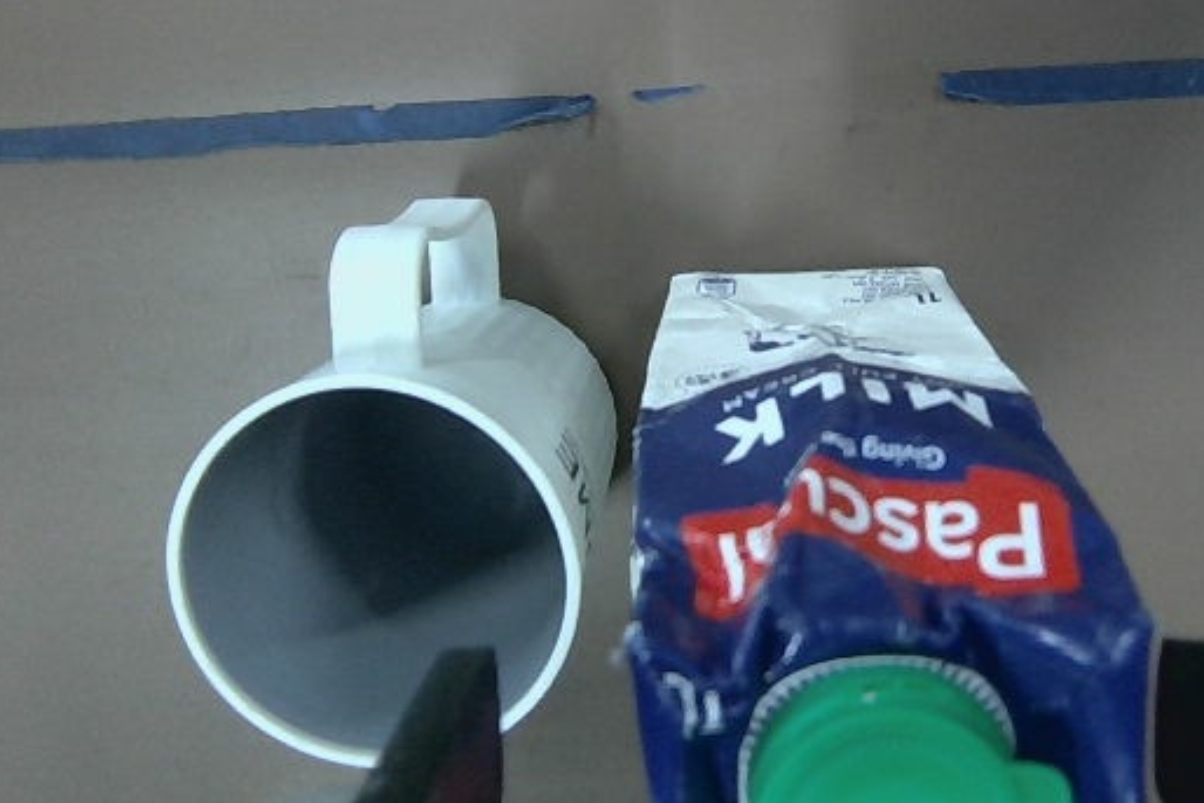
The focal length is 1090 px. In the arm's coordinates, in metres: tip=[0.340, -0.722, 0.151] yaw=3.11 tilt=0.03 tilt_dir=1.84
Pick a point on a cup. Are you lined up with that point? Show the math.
Cup: at (390, 513)
Going straight down, the gripper lands at: (782, 418)
Error right in the picture ≈ -0.106 m
Error up in the picture ≈ -0.019 m
Picture right, in the arm's axes = (cos(yaw), sin(yaw)) = (cos(3.11), sin(3.11)) = (-1.000, 0.032)
Picture up, in the arm's axes = (-sin(yaw), cos(yaw)) = (-0.032, -1.000)
Move = error right × picture right + error up × picture up = -0.106 × (-1.000, 0.032) + (-0.019) × (-0.032, -1.000) = (0.107, 0.016) m
New position = tip + move = (0.340, -0.722) + (0.107, 0.016) = (0.447, -0.706) m
Length of the move = √(0.107² + 0.016²) = 0.108 m
Lined up (within 0.02 m)? 0.108 ≥ 0.02, so no
